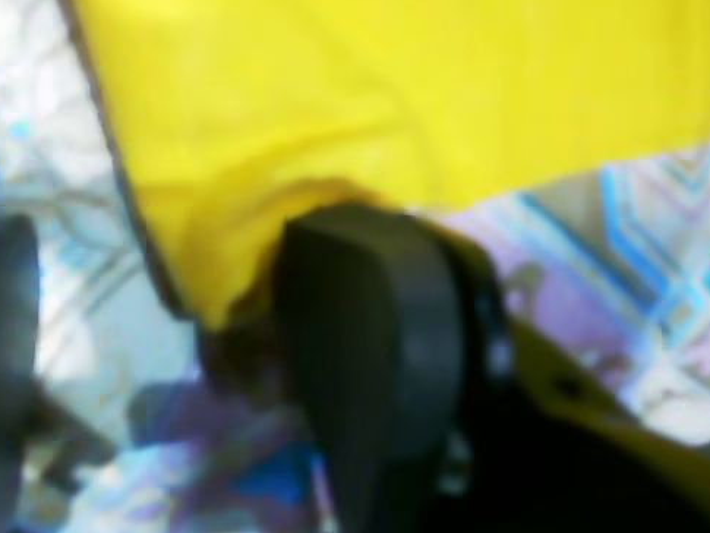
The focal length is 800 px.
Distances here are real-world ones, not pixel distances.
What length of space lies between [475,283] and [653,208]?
8.0cm

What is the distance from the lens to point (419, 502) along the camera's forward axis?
92 millimetres

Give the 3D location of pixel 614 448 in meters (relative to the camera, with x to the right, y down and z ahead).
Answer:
(0.022, 0.016, 0.075)

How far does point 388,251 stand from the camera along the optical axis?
0.089 metres

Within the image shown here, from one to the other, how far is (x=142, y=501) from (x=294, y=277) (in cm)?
4.7

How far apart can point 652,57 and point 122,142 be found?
3.50 inches

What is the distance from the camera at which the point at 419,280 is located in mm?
86

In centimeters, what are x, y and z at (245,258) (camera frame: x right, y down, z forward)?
(-1.7, -0.1, 12.3)

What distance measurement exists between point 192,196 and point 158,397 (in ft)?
0.112

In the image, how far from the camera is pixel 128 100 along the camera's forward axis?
0.108 m

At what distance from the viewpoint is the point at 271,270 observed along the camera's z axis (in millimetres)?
126

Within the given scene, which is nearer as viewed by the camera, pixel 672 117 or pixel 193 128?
pixel 193 128

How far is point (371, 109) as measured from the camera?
0.124 metres

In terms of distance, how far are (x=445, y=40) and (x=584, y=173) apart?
0.123ft

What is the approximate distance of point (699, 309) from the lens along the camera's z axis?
168mm

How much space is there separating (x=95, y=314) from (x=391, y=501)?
0.054m

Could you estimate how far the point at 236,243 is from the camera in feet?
0.397

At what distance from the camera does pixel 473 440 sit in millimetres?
89

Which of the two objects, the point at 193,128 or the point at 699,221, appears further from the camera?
the point at 699,221

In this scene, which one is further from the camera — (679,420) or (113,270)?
(679,420)

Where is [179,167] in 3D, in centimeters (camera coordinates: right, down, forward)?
(-2.5, -1.4, 11.3)
